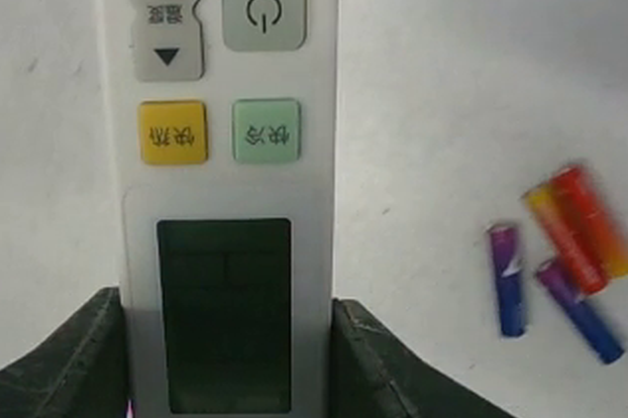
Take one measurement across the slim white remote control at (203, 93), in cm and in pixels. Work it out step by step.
Physical size ~ 3.3 cm
Endpoints: (105, 93), (333, 93)
Size in pixels = 333 - 105 = 228 px
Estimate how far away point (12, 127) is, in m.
0.358
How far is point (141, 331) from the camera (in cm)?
12.8
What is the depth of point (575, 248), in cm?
27.6
